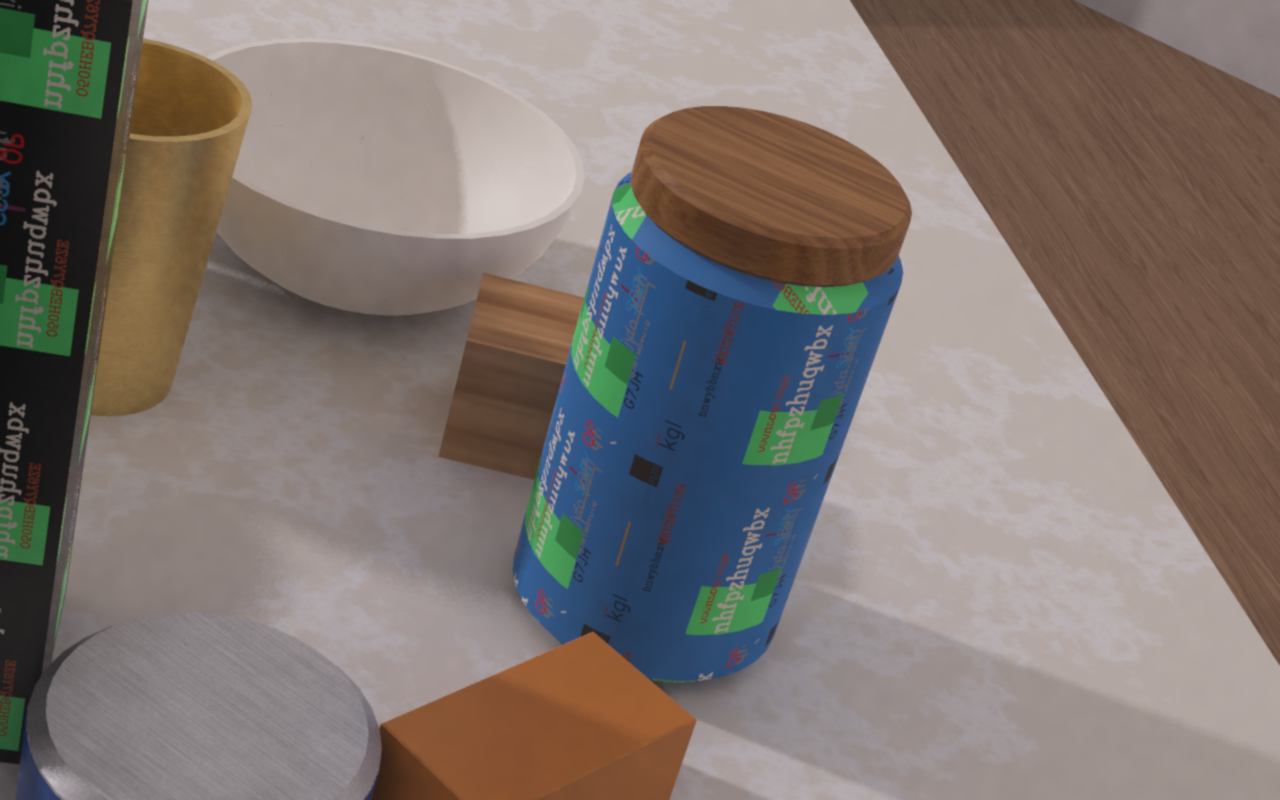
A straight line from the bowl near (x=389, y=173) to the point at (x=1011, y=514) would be 267 mm long.
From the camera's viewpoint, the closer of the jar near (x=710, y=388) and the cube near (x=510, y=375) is the jar.
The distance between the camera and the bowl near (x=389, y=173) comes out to 825 mm.
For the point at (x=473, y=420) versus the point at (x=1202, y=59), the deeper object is the point at (x=1202, y=59).
